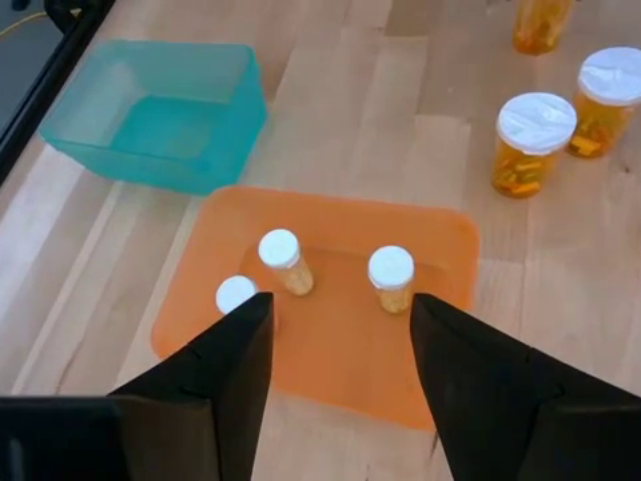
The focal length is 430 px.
Prompt: How much further from the lens than the point at x=524, y=247 is the point at x=422, y=35?
Response: approximately 0.121 m

Prompt: Depth to the orange bin seen at x=341, y=342, please.
Response: approximately 0.312 m

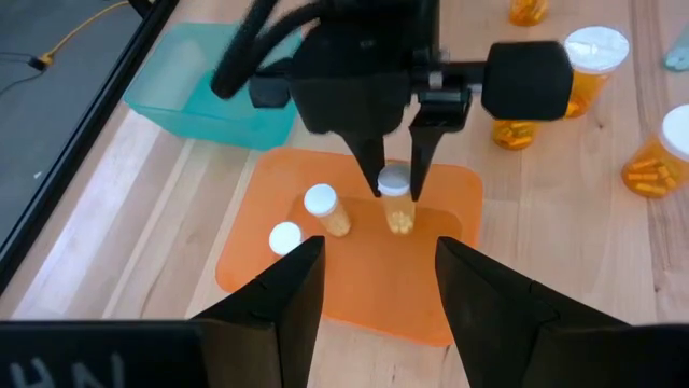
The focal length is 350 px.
Prompt: Depth to the orange bin seen at x=355, y=248, please.
Response: approximately 0.323 m

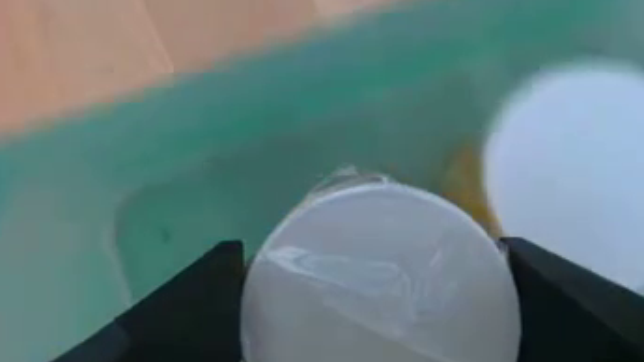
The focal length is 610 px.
Prompt: Depth to the white cap seen at x=379, y=323, please.
Response: approximately 0.091 m

